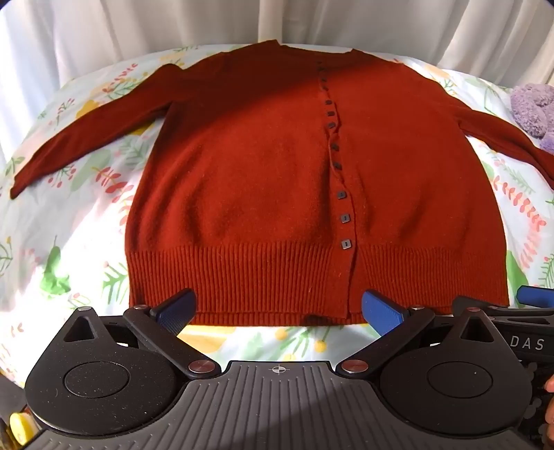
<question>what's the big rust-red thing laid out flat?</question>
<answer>It's a long-sleeved cardigan.</answer>
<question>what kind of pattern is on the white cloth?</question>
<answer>It has a floral print with leaves and colorful blossoms.</answer>
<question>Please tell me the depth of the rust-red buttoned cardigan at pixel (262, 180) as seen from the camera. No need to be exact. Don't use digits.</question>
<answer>two hundred eighty-seven millimetres</answer>
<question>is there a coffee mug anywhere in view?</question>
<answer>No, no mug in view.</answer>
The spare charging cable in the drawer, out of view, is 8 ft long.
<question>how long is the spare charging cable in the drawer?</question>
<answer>The spare charging cable is 8 ft long.</answer>
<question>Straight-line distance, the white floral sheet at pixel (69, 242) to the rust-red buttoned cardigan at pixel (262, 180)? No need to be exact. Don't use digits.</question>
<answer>two hundred sixty-one millimetres</answer>
